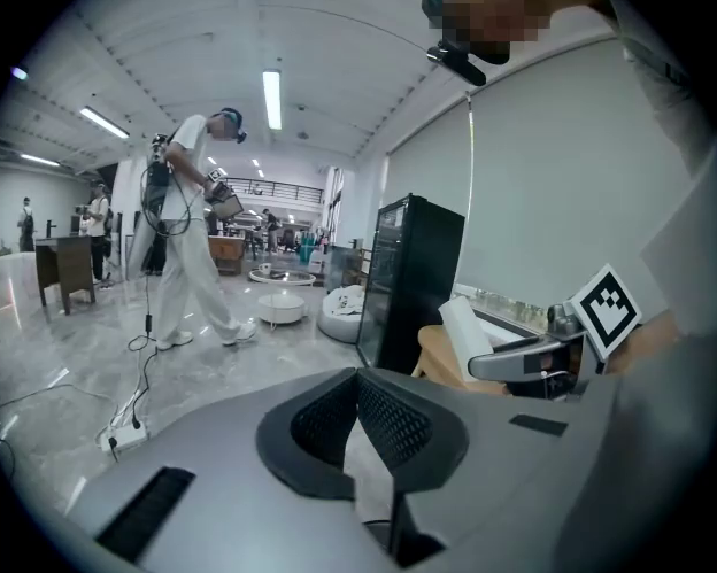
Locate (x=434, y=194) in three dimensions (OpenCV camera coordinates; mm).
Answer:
(800, -959, 1610)

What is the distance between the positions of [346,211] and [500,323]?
3742 mm

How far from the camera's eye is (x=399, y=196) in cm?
224.7

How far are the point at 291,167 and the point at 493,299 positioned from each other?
685.9 cm

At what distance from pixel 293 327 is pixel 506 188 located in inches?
80.08

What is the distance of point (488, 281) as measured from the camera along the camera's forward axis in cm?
108.2

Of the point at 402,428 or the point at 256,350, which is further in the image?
the point at 256,350

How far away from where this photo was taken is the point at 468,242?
1.256 metres

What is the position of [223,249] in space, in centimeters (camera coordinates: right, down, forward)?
(-255.9, -69.9, 276.7)

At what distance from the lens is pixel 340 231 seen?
4277 mm

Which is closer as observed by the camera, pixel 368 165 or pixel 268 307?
pixel 268 307

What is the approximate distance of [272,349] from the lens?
111.9 centimetres

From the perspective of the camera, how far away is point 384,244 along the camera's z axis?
0.977 meters

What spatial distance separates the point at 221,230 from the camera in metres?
3.514

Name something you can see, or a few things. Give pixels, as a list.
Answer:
- cup (464, 331)

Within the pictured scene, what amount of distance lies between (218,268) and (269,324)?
2.516 metres

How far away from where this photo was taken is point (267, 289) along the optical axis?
2472mm
